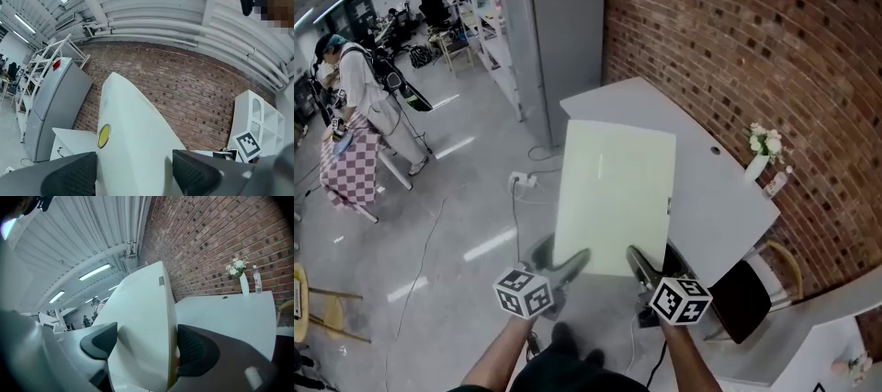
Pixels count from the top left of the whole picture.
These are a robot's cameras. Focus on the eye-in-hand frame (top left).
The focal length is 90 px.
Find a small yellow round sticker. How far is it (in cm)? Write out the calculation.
Position in the image: (104, 134)
Opposite edges: (101, 148), (105, 124)
Apparent size = √((105 − 101)² + (148 − 124)²) = 24 px
Real size ≈ 2.2 cm
Depth = focal length × real size ÷ apparent size = 90 × 2.2 ÷ 24 = 8.3 cm
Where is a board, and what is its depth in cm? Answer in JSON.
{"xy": [131, 161], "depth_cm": 5.6}
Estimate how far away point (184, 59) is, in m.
1.219
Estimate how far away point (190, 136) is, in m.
0.962
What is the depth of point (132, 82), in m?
1.300
